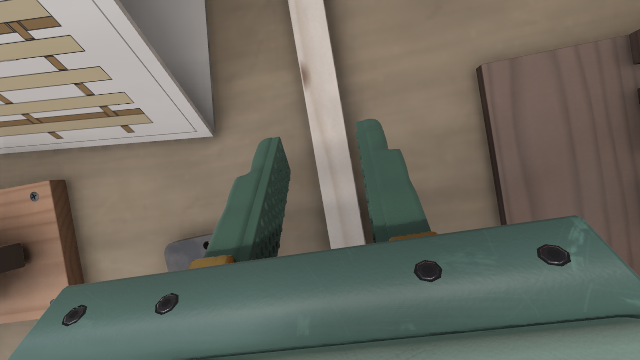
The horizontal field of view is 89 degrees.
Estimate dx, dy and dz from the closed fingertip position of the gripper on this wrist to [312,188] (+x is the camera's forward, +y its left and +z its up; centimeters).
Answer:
(7.6, 0.6, -2.1)

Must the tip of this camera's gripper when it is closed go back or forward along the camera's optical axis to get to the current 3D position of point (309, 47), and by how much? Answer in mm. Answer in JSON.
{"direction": "forward", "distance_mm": 55}

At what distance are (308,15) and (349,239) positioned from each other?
0.14 metres

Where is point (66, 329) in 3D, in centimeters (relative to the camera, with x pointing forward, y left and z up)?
(6.5, 5.0, -3.0)

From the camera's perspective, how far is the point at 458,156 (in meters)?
0.21

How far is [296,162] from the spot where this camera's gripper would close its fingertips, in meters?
0.08

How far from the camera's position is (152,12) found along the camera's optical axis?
235mm

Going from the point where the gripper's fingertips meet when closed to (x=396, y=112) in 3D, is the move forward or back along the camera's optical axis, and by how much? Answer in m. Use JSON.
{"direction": "forward", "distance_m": 0.067}

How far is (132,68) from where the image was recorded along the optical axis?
0.576 ft

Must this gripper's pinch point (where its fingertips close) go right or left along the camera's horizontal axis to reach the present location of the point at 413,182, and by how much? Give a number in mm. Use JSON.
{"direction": "right", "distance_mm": 62}

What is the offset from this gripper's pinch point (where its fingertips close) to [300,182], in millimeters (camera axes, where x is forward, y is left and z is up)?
(77, 14, -17)

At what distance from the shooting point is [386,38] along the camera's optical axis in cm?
21.8

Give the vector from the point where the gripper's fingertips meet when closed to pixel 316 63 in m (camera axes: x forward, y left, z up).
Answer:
(0.055, 0.003, 0.058)

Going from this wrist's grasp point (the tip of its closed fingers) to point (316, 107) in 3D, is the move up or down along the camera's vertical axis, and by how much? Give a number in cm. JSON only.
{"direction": "up", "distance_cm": 3.1}

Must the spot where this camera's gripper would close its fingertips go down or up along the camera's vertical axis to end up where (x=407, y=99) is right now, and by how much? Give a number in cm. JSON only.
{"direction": "up", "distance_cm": 3.8}

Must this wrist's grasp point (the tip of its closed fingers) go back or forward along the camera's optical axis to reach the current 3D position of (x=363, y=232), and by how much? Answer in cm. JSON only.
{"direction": "forward", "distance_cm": 6.1}

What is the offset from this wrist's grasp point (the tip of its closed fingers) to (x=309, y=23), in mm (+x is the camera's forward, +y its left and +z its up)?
(54, 7, 83)

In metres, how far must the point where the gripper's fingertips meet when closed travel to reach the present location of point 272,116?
0.09
